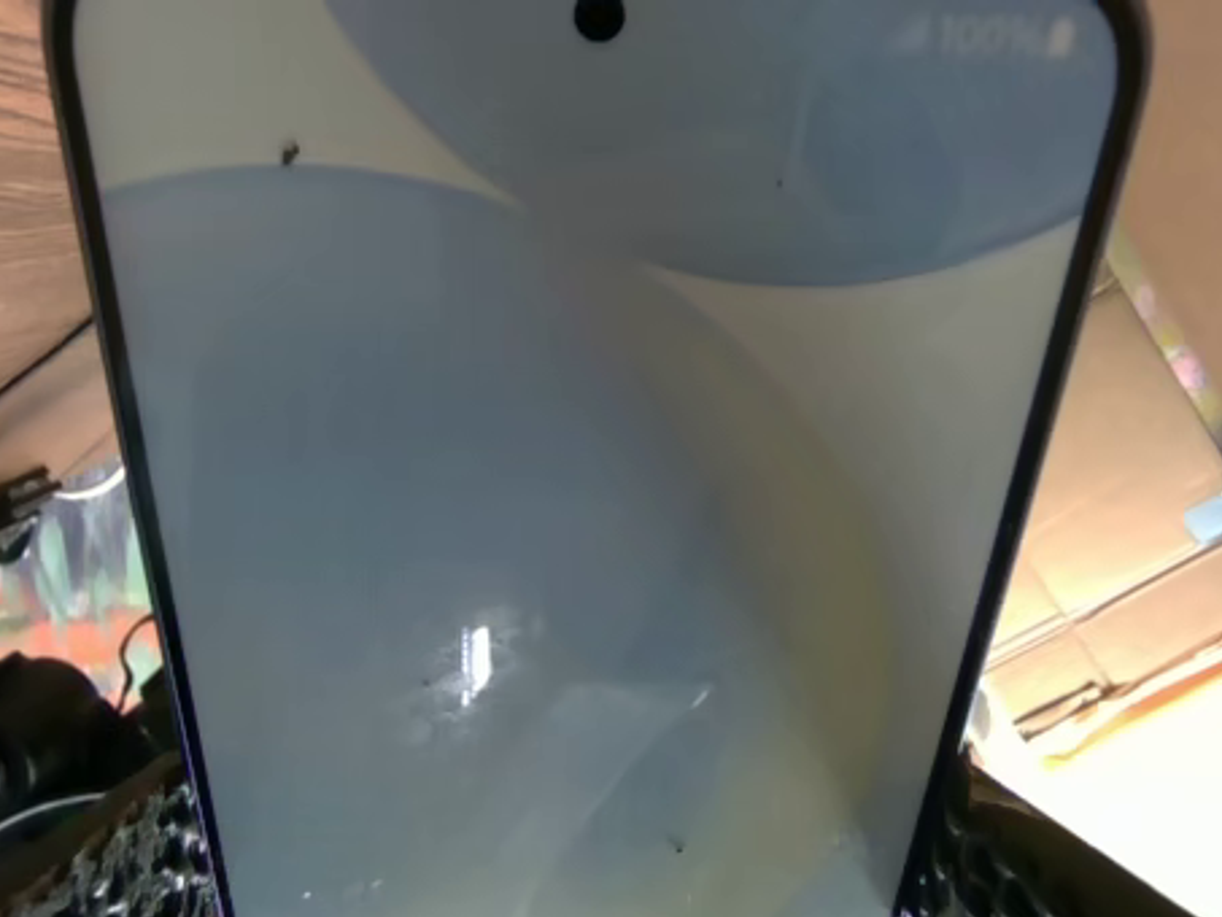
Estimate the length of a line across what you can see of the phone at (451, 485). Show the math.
True size ~ 7.5 cm
Opposite edges: (130, 485), (1031, 485)
Size in the image = 1031 - 130 = 901 px
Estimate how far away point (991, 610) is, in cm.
7.7
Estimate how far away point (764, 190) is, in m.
0.064
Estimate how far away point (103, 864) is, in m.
0.069
